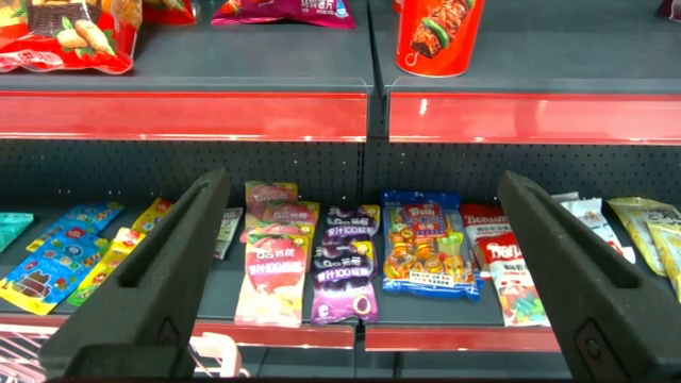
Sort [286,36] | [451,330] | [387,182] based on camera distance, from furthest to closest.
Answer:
[387,182] > [451,330] > [286,36]

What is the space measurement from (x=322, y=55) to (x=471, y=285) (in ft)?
1.457

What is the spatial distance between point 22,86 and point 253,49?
199 millimetres

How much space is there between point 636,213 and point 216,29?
0.855 meters

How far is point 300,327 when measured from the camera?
0.559 metres

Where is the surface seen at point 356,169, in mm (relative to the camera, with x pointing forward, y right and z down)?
(702, 35, -60)

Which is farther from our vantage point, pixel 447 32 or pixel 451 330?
pixel 451 330

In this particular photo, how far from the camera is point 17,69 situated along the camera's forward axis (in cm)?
31.6

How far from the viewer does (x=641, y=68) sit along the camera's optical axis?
0.291m

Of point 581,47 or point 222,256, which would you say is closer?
point 581,47

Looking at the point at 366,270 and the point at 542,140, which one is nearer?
the point at 542,140

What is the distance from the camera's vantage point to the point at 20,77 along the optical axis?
303 millimetres

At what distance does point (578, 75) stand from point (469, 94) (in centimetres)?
10.2

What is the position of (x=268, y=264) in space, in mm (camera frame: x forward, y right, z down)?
(606, -125, 114)

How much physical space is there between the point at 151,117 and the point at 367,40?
22.3 centimetres

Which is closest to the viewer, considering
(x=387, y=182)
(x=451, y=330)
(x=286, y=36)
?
(x=286, y=36)

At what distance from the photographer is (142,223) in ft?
2.326

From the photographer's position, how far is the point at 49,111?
0.296 metres

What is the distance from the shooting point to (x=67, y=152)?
2.247 feet

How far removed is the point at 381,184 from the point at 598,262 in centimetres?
64.9

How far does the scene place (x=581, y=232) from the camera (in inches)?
3.53

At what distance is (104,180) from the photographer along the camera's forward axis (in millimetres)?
733

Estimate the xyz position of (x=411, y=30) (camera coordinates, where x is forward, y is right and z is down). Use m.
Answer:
(0.284, 0.059, -0.140)
